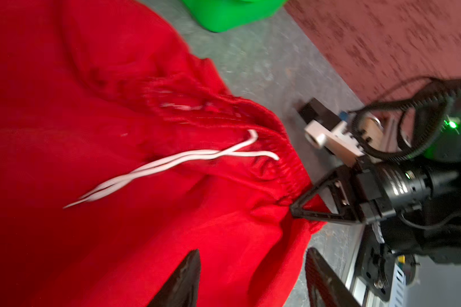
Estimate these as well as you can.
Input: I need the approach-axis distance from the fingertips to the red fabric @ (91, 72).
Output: 14.5 centimetres
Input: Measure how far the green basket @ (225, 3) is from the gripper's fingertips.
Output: 29.4 centimetres
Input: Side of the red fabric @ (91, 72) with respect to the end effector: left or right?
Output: left
